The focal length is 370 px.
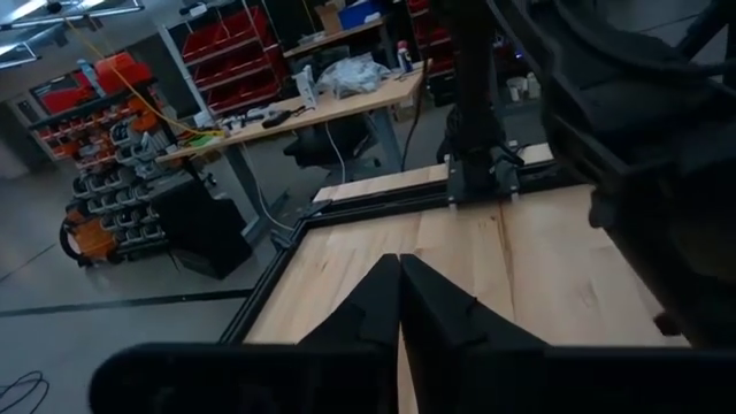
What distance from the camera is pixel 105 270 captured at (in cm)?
316.4

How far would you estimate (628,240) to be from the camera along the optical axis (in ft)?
0.68

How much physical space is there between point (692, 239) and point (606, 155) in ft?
0.18

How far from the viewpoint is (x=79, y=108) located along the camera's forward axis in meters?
2.60

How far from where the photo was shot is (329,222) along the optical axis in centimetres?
78.5

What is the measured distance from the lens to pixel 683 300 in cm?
20.0

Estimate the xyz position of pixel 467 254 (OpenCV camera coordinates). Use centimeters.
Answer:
(14.9, 6.8, 57.3)

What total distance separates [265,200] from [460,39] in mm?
2693

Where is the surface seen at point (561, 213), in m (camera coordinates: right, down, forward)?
(0.300, 0.004, 0.581)

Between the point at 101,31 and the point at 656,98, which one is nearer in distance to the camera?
the point at 656,98

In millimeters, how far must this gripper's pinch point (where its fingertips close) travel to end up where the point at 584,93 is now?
178

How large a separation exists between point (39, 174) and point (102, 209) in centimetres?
282.7

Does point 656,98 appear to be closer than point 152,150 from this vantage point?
Yes

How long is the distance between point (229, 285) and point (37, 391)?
3.695 feet

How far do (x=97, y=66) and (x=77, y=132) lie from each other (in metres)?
0.56

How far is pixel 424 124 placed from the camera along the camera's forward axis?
3383 millimetres

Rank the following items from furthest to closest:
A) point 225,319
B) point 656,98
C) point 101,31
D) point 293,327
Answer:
point 101,31, point 225,319, point 293,327, point 656,98

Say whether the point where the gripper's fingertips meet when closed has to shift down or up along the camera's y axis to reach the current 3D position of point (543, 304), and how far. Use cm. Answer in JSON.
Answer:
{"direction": "down", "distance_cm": 9.4}

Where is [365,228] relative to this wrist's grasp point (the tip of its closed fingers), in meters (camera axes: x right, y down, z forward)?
(-0.021, 0.016, 0.625)

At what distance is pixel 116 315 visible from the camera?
2467 mm

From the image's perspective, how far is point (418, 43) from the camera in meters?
3.58

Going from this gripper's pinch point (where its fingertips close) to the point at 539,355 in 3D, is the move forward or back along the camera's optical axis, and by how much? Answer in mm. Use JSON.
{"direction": "back", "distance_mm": 73}

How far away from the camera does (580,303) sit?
43.5cm

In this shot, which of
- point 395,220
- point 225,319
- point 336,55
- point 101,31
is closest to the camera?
point 395,220

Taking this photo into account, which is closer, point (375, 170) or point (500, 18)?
point (500, 18)

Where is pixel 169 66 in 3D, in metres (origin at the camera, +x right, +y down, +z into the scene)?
(-2.184, -1.569, 4.006)

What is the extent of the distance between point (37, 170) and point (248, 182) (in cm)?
383.9
